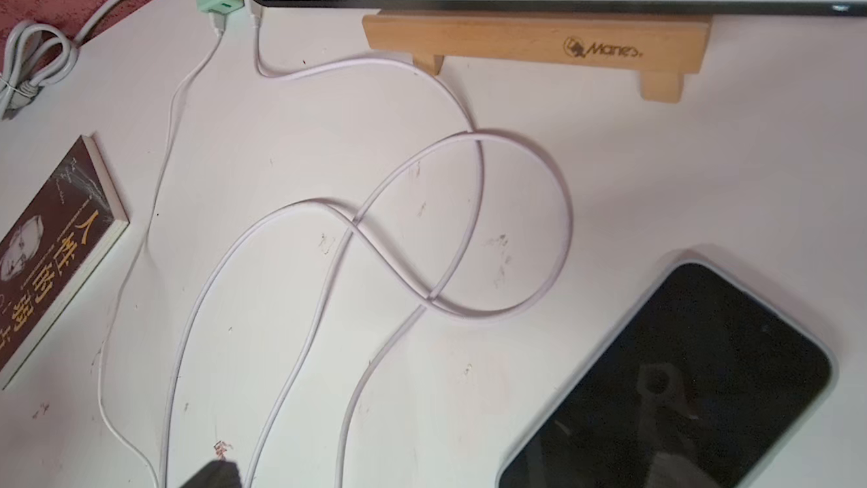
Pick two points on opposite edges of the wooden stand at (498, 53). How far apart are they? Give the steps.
Physical size ≈ 17.8 cm
Endpoints: (385, 50), (702, 60)
Size in the image = sqrt((702 - 385)^2 + (60 - 50)^2) = 317 px
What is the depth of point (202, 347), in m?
0.343
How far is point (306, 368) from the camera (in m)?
0.298
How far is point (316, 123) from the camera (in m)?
0.357
